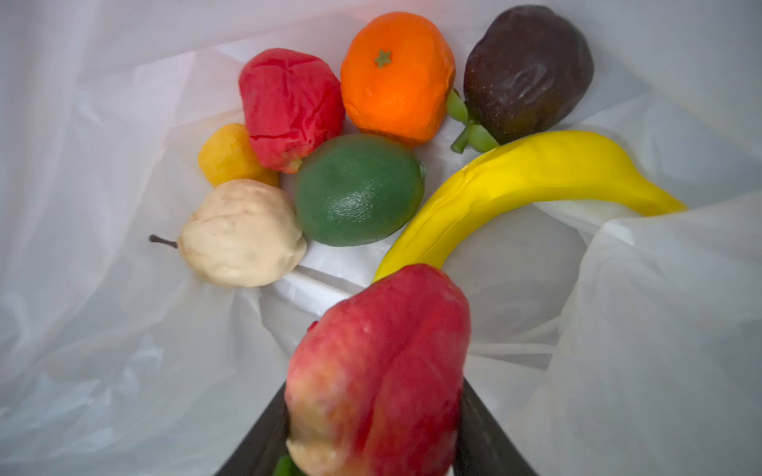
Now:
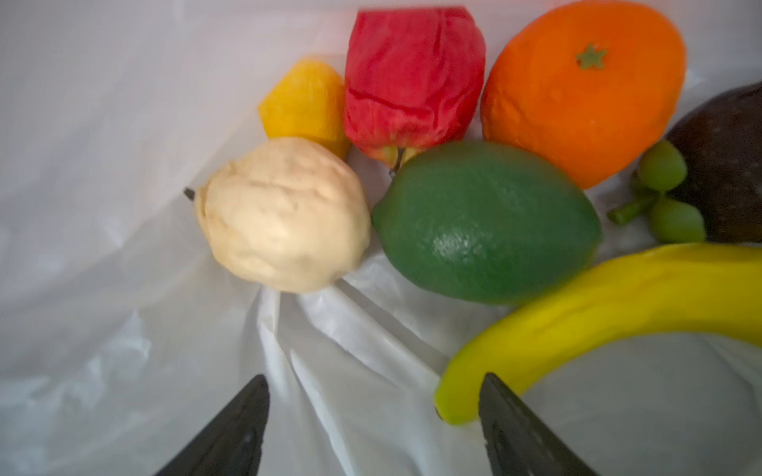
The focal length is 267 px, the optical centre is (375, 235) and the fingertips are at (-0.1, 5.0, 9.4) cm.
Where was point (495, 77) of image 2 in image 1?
[342, 89]
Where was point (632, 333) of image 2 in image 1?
[471, 221]
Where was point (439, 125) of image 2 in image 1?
[307, 137]
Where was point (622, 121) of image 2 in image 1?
[412, 91]
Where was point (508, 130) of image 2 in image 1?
[358, 121]
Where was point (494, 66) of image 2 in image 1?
[337, 83]
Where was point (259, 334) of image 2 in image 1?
[242, 322]
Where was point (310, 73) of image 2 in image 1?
[224, 135]
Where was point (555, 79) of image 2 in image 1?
[365, 80]
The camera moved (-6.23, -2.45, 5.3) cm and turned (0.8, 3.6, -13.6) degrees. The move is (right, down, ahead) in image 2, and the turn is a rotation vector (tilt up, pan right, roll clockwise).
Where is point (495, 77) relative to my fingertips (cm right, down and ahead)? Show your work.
In image 1: (342, 89)
Lens distortion: small
Without the rotation = (342, 89) rotated by (-0.8, -3.6, 13.6) degrees = (360, 87)
Parallax in x = 360 - 495 = -135 px
Pixels from centre = 360 - 375 = -15 px
Depth = (focal length * move right - pixels from centre * move ahead) / parallax = (267 * (-6.23) - (-15) * 5.3) / (-135) = (-1663.41 - (-79.5)) / (-135) = -1583.91 / (-135) = 11.7 cm
Right of the camera ~ 5.3 cm
Down from the camera ~ -6.5 cm
From the fingertips = (right, down, depth) - fingertips = (5.3, -6.5, 11.7) - (-0.1, 5.0, 9.4) = (5.4, -11.5, 2.3) cm
Between the fingers? no
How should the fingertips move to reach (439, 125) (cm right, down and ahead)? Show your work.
In image 1: (307, 137)
Lens distortion: small
Without the rotation = (307, 137) rotated by (-0.8, -3.6, 13.6) degrees = (314, 124)
Parallax in x = 314 - 439 = -125 px
Pixels from centre = 314 - 375 = -61 px
Depth = (focal length * move right - pixels from centre * move ahead) / parallax = (267 * (-6.23) - (-61) * 5.3) / (-125) = (-1663.41 - (-323.3)) / (-125) = -1340.11 / (-125) = 10.7 cm
Right of the camera ~ 2.6 cm
Down from the camera ~ -4.1 cm
From the fingertips = (right, down, depth) - fingertips = (2.6, -4.1, 10.7) - (-0.1, 5.0, 9.4) = (2.7, -9.1, 1.3) cm
Between the fingers? no
